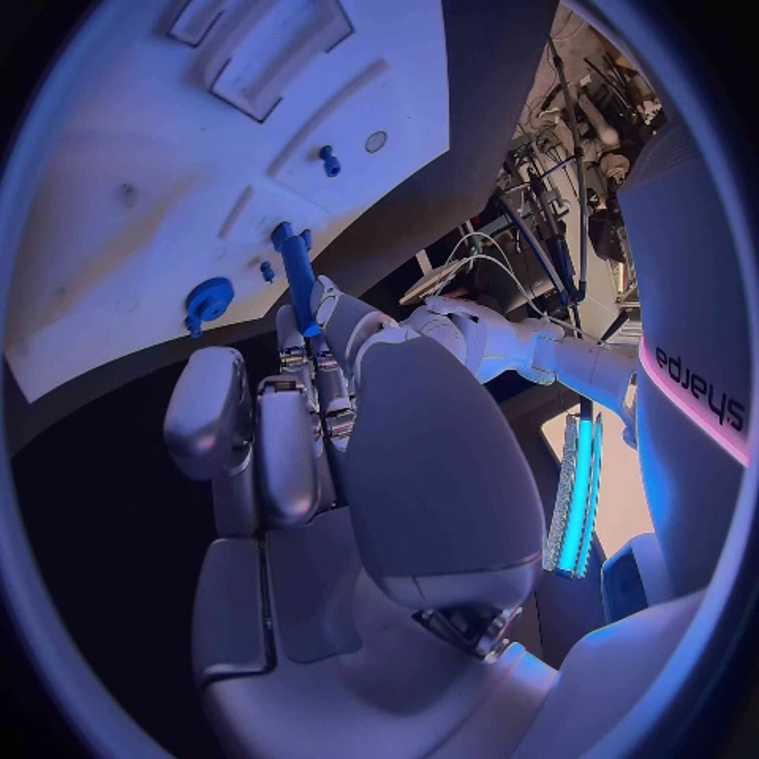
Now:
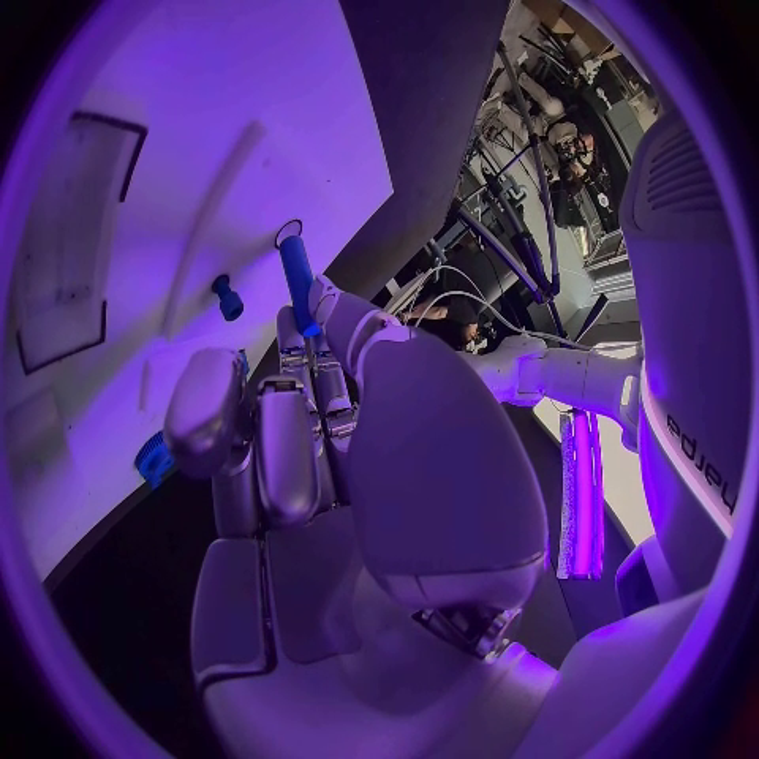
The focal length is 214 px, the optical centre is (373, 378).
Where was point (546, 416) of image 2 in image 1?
[551, 433]
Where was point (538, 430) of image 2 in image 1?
[543, 449]
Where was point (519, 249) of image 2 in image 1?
[552, 249]
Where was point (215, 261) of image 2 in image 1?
[329, 134]
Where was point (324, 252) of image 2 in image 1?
[390, 176]
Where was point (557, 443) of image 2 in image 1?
[559, 466]
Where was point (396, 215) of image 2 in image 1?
[446, 174]
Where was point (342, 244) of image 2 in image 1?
[403, 177]
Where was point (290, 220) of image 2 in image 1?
[379, 133]
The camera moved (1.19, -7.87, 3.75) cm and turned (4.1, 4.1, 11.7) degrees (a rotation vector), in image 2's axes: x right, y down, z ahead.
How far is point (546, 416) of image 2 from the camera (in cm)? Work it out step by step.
Match in image 1: (551, 433)
Lens distortion: too large to triangulate
Depth: about 179.7 cm
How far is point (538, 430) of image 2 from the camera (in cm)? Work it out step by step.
Match in image 1: (543, 449)
Lens distortion: too large to triangulate
Depth: about 184.0 cm
